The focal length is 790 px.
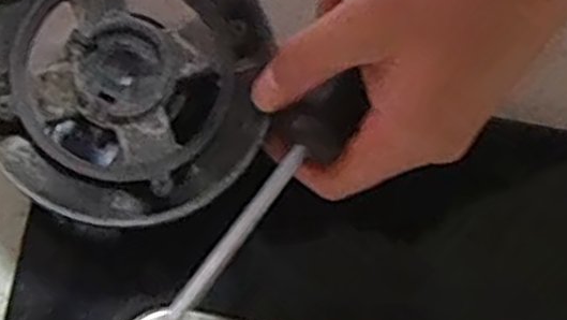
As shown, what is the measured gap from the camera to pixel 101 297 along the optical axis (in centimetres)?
35.2

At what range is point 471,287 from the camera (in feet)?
1.84

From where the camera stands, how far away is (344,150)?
1.014 ft

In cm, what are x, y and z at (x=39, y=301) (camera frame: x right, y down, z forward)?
(-11.0, 6.4, 34.7)

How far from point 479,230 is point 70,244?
317mm

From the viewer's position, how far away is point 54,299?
1.143 feet

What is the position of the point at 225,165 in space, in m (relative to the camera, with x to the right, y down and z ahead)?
(-0.024, 0.002, 0.322)

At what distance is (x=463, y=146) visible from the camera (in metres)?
0.32

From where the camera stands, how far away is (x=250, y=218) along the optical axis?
0.951ft

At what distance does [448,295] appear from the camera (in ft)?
1.83

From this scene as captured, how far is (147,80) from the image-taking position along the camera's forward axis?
0.32 m

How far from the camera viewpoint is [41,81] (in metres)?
0.31

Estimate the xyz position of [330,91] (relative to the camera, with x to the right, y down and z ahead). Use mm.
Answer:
(17, -26, 308)
